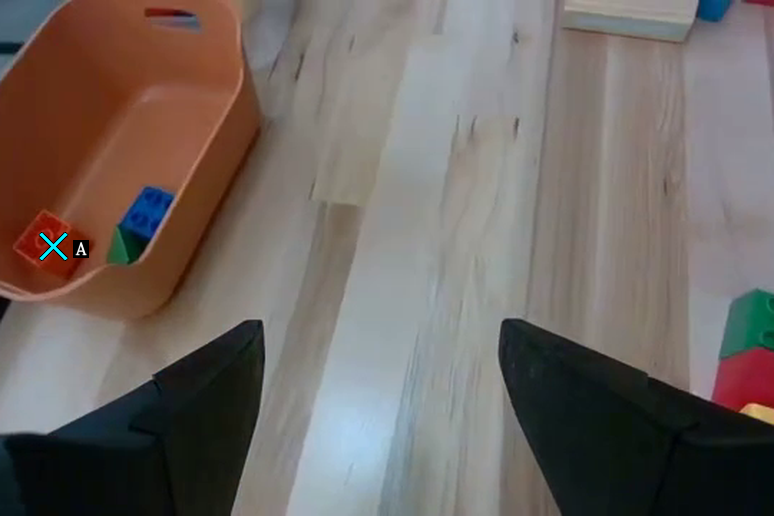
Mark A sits 272 millimeters from the gripper's fingertips.
